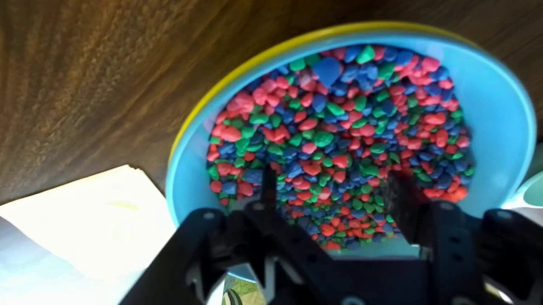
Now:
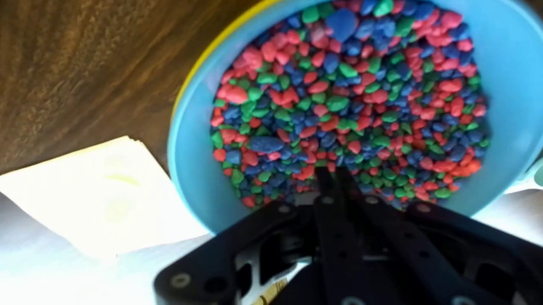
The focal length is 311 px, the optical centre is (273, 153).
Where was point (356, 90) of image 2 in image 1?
[344, 125]
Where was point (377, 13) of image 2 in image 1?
[360, 61]
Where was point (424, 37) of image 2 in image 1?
[406, 77]
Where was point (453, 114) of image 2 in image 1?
[438, 145]
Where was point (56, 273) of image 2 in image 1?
[58, 293]
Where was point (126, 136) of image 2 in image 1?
[127, 165]
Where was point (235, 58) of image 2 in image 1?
[228, 102]
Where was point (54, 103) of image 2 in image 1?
[57, 136]
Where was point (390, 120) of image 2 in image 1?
[378, 152]
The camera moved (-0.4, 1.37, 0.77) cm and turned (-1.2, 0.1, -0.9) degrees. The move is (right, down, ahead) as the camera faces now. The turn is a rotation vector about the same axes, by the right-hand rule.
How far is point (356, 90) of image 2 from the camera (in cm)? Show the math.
In image 1: (344, 125)
Lens distortion: small
Without the rotation = (344, 125) rotated by (1.2, -0.1, 0.9) degrees = (344, 120)
Shift in y = 120 - 90 = 30 px
Pixels from centre = 120 - 153 = -33 px
Depth = (focal length * move down - pixels from centre * move ahead) / shift = (311 * 1.37 - (-33) * 0.77) / 30 = (426.07 - (-25.41)) / 30 = 451.48 / 30 = 15.0 cm
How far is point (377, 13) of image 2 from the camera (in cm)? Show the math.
In image 1: (360, 61)
Lens distortion: small
Without the rotation = (360, 61) rotated by (1.2, -0.1, 0.9) degrees = (361, 55)
Shift in y = 55 - 13 = 42 px
Pixels from centre = 55 - 153 = -98 px
Depth = (focal length * move down - pixels from centre * move ahead) / shift = (311 * 1.37 - (-98) * 0.77) / 42 = (426.07 - (-75.46)) / 42 = 501.53 / 42 = 11.9 cm
